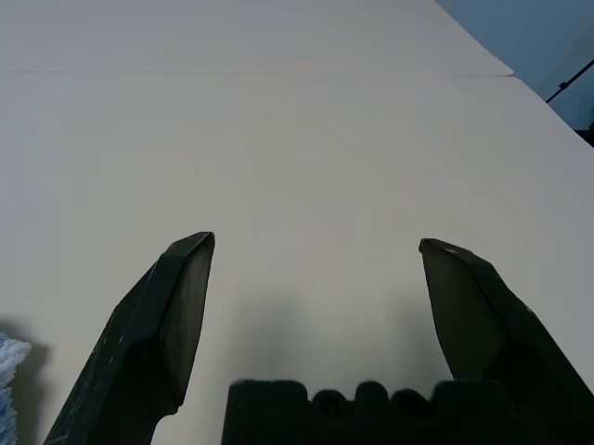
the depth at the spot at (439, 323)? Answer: 10.7cm
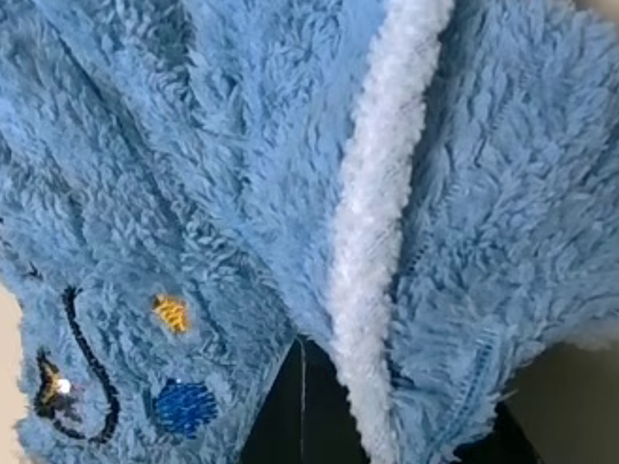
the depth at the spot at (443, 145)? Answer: 9.5cm
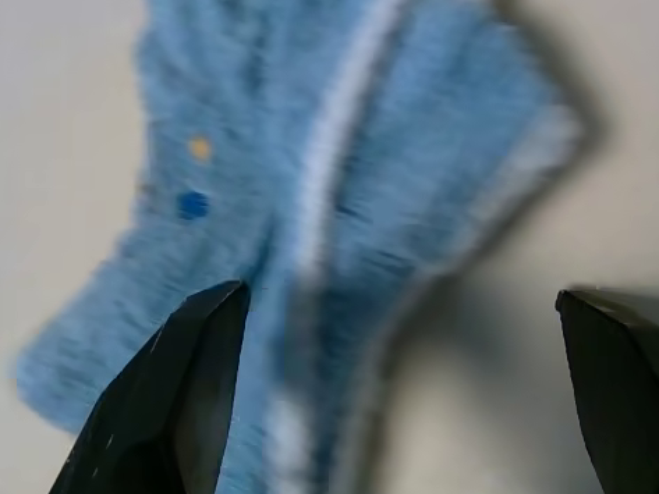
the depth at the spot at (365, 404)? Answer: 13.4cm
